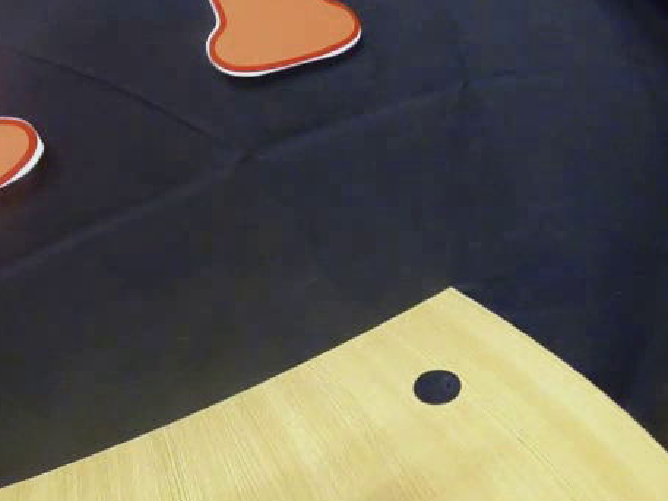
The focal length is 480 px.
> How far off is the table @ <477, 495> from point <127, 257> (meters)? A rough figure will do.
0.38 m.
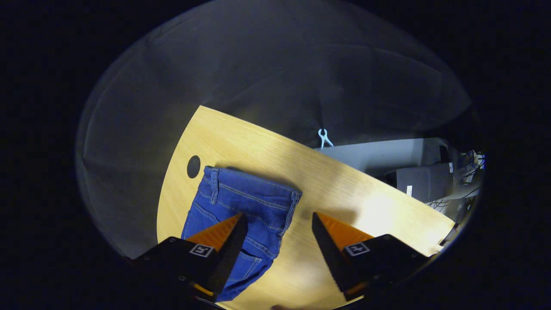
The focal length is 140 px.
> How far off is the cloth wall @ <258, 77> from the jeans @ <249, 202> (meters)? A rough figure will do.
0.34 m.
